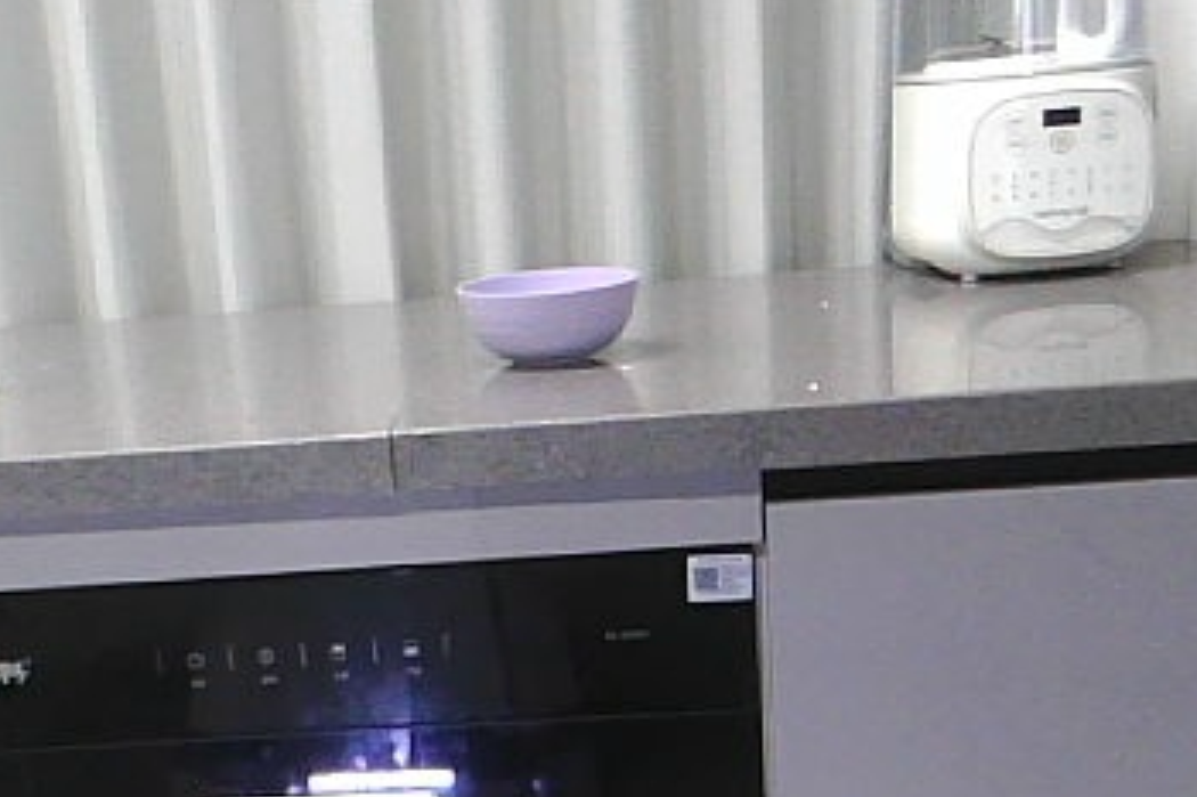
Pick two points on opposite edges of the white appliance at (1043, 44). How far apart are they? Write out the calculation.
True span ≈ 21.4 cm
Opposite edges: (897, 44), (1143, 44)
Span in the image = 1143 − 897 = 246 px
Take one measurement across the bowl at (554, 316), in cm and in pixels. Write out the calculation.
True span ≈ 11.9 cm
Opposite edges: (470, 316), (627, 316)
Span in the image = 627 − 470 = 157 px
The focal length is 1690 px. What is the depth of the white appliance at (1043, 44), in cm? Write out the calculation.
Depth = focal length × true span / span in the image = 1690 × 21.4 / 246 = 147.0 cm
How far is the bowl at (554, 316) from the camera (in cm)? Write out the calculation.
Depth = focal length × true span / span in the image = 1690 × 11.9 / 157 = 128.1 cm
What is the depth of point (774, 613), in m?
1.064
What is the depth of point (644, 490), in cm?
105.3
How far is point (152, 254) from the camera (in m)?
1.729
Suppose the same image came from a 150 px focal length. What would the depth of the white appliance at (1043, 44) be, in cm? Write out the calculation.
Depth = focal length × true span / span in the image = 150 × 21.4 / 246 = 13.0 cm
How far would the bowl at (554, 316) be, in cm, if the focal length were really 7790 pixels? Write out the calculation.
Depth = focal length × true span / span in the image = 7790 × 11.9 / 157 = 590.5 cm
